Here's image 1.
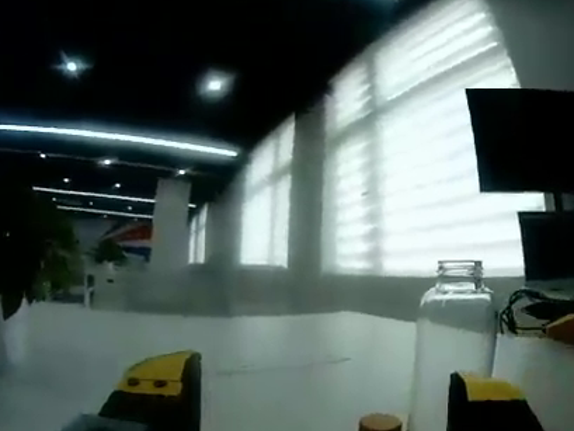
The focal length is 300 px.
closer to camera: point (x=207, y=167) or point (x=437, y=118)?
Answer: point (x=437, y=118)
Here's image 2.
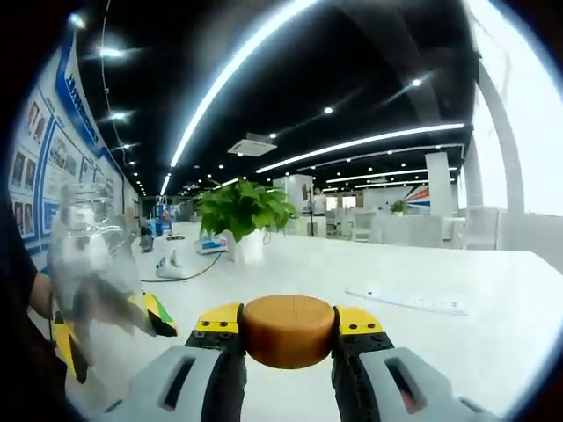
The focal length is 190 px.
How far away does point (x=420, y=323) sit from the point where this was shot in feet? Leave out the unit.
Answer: 0.7
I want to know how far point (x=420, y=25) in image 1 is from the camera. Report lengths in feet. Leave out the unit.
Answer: 5.9
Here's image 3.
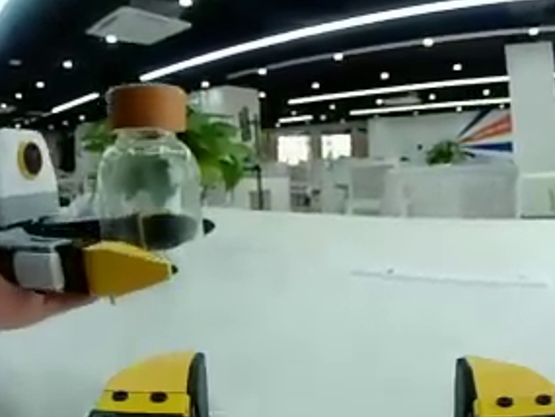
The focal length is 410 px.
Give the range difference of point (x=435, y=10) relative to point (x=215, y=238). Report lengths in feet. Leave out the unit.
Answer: 8.8
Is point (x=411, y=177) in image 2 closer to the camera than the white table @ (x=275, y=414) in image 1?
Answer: No.
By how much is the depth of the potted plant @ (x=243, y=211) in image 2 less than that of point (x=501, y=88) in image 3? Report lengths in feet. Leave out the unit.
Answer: 12.5
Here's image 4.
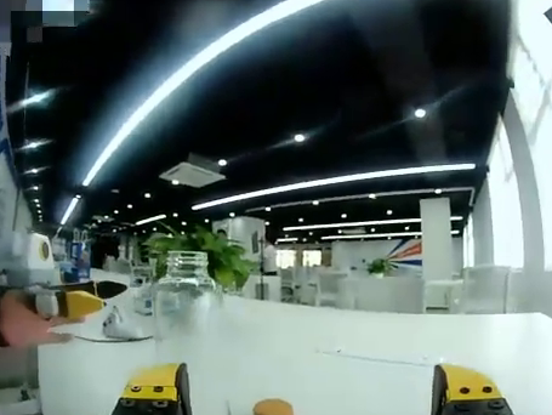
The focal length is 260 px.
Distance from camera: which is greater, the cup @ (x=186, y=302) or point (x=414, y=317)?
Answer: point (x=414, y=317)
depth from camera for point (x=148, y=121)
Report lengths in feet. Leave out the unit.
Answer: 10.4
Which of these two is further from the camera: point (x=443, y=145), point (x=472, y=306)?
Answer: point (x=443, y=145)
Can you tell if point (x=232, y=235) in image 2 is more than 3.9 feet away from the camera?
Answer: No.
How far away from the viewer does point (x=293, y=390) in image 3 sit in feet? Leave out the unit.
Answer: 1.0
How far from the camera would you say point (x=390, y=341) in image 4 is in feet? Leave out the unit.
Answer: 1.8
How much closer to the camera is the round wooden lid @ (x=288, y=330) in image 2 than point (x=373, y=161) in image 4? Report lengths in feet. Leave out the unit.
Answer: 12.5
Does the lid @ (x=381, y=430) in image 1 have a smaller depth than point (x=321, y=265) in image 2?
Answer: Yes.
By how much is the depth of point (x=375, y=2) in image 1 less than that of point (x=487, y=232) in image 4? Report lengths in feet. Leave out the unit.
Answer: 3.9
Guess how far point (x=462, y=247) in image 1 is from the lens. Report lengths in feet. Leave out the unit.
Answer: 4.4
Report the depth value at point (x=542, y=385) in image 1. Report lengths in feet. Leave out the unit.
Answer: 0.9
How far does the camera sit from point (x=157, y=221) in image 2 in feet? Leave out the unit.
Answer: 4.1
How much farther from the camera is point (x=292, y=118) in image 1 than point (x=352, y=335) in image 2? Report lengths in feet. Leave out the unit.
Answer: 11.2
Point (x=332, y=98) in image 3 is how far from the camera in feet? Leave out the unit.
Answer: 16.1
